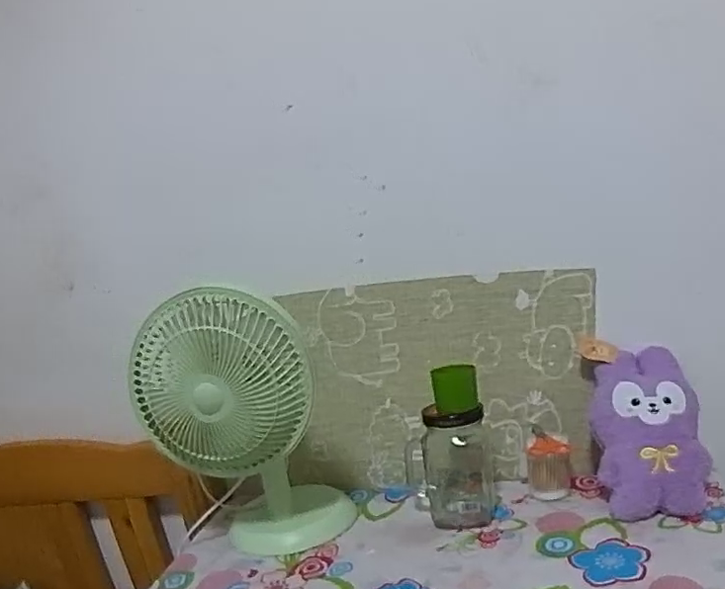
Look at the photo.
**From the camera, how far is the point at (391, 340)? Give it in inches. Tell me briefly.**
Roughly 32.2 inches from the viewpoint.

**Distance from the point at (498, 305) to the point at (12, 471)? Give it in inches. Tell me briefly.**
That's roughly 35.4 inches.

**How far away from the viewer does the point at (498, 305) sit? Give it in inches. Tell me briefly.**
Its depth is about 30.7 inches.

